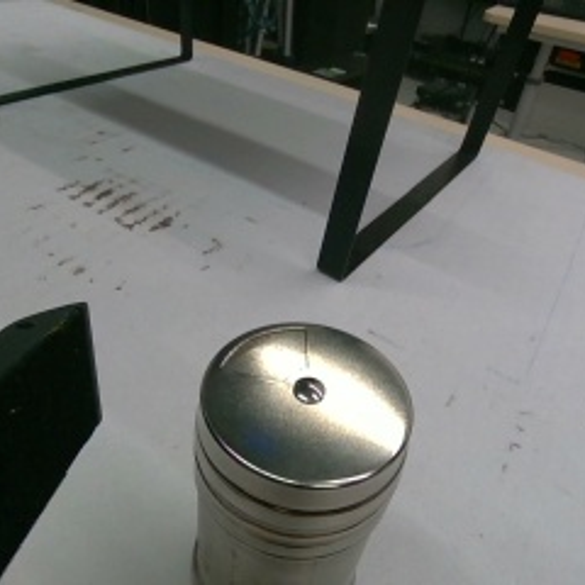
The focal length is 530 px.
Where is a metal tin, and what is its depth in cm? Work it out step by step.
Position in the image: (305, 403)
Edge pixels: (195, 453), (402, 457)
Size in pixels = √((402 − 195)² + (457 − 453)²) = 207 px
True size ≈ 3.8 cm
Depth = focal length × true size / size in pixels = 530 × 3.8 / 207 = 9.7 cm
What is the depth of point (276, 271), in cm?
26.0
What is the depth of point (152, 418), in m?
0.185
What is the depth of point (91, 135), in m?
0.356
